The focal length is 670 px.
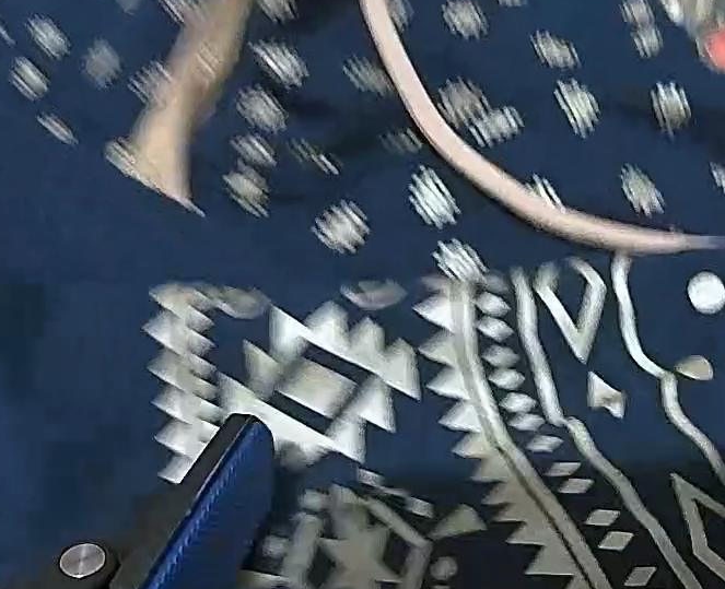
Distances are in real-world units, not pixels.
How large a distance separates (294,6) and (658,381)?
12.3cm

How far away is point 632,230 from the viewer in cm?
14.5

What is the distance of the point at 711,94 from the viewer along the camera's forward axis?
6.07 inches

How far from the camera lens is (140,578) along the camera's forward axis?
0.253 feet

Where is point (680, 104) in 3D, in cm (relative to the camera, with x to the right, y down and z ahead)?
(8.1, -4.9, 15.4)

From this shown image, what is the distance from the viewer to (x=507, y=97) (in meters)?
0.16

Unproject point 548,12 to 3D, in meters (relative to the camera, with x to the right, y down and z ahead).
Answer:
(0.050, -0.079, 0.170)

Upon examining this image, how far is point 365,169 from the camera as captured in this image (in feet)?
0.54

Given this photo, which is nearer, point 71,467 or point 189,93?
point 71,467

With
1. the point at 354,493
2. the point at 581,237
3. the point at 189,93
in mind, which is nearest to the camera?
the point at 354,493

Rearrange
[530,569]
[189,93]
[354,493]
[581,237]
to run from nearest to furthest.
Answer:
[530,569]
[354,493]
[581,237]
[189,93]

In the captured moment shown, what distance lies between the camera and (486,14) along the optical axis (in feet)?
0.55

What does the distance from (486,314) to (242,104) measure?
0.09m

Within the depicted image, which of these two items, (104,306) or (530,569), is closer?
(530,569)

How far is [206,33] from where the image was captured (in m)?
0.18

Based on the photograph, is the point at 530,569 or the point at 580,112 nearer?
the point at 530,569

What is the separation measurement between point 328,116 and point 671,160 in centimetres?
8.7

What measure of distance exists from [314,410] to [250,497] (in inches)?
1.31

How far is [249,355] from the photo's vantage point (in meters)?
0.15

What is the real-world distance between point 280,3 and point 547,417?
0.380ft

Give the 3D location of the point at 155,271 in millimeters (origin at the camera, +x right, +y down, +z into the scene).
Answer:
(-51, -5, 161)

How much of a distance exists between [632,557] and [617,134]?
0.338 ft

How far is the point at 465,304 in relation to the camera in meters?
0.14
